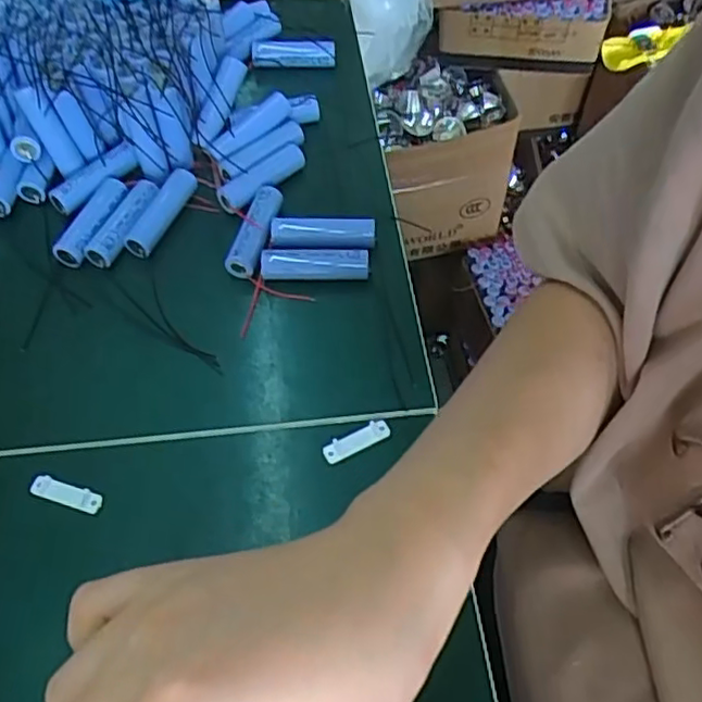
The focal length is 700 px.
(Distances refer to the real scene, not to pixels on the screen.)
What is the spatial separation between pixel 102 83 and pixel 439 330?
0.94 m

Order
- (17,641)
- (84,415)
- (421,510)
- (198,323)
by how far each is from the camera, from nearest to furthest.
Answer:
(421,510) < (17,641) < (84,415) < (198,323)

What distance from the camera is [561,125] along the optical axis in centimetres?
123.8

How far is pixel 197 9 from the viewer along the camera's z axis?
47.4 cm

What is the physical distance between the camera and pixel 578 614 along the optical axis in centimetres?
35.5

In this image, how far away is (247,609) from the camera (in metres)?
0.19

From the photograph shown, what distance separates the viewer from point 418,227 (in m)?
1.00

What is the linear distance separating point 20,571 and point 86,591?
140 mm

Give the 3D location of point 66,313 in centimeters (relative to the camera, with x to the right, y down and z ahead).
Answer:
(-17.0, -2.2, 41.8)

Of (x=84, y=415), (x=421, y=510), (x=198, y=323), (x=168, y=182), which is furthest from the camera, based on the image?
(x=168, y=182)

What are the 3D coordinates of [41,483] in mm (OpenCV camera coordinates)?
(-157, 67, 356)

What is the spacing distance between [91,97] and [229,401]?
21.3 centimetres

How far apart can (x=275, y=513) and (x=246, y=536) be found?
1.8 cm

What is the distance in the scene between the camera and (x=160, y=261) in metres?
0.44

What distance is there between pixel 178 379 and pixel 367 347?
0.11m

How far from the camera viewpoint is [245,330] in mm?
410

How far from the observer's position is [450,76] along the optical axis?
98.6 centimetres

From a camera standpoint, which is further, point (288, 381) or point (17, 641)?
point (288, 381)

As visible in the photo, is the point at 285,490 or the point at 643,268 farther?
the point at 285,490

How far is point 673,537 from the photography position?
0.28m

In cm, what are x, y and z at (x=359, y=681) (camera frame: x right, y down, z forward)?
(0.2, 8.7, 18.5)

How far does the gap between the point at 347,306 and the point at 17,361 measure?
0.630 ft

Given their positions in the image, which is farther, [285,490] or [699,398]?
[285,490]
